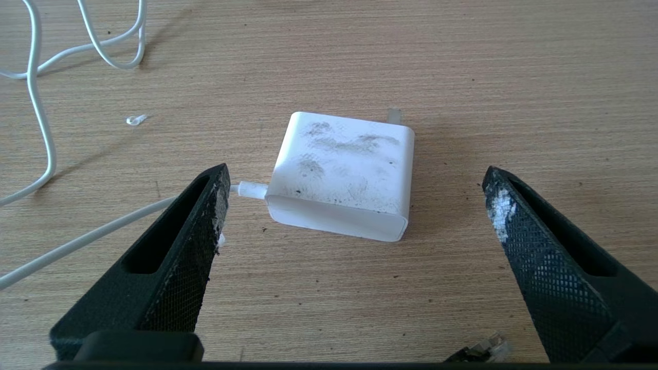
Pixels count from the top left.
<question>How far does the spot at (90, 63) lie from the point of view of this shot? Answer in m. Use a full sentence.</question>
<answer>Along the camera's viewing axis, the spot at (90, 63) is 0.207 metres out.</answer>
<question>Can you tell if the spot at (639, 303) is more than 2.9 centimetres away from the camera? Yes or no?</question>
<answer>yes</answer>
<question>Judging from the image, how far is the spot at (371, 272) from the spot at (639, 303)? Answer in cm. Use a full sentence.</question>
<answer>The 3D distance between the spot at (371, 272) and the spot at (639, 303) comes to 8.1 centimetres.</answer>
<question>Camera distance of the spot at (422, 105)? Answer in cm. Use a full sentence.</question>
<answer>The spot at (422, 105) appears at a camera distance of 17.4 centimetres.</answer>
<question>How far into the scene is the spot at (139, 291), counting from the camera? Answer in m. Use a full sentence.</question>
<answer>The camera is separated from the spot at (139, 291) by 0.065 metres.</answer>
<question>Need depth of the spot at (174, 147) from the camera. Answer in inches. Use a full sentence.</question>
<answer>The spot at (174, 147) appears at a camera distance of 6.7 inches.</answer>
